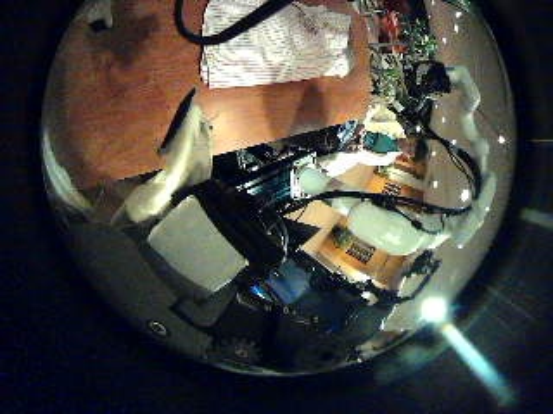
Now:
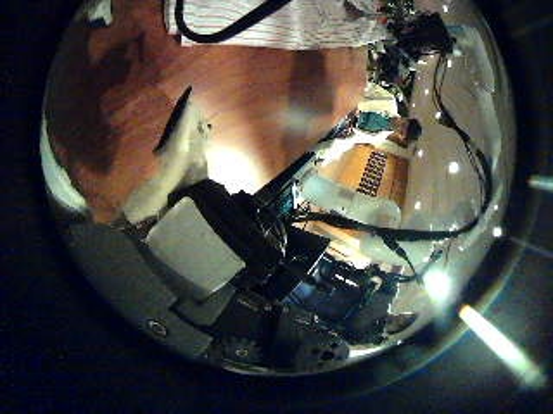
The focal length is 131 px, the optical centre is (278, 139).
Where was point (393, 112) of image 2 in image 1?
[400, 133]
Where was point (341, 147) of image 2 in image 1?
[346, 161]
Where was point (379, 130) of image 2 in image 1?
[386, 151]
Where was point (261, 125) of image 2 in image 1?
[268, 101]
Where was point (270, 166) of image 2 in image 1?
[270, 129]
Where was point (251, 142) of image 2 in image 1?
[261, 108]
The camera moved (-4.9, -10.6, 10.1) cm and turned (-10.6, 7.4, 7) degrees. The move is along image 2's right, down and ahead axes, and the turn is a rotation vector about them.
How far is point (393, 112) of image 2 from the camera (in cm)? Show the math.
Same point in image 1: (400, 133)
Lens distortion: too large to triangulate
Estimated depth ≈ 84.9 cm
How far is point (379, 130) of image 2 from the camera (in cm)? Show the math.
Same point in image 1: (386, 151)
Lens distortion: too large to triangulate
Estimated depth ≈ 96.6 cm
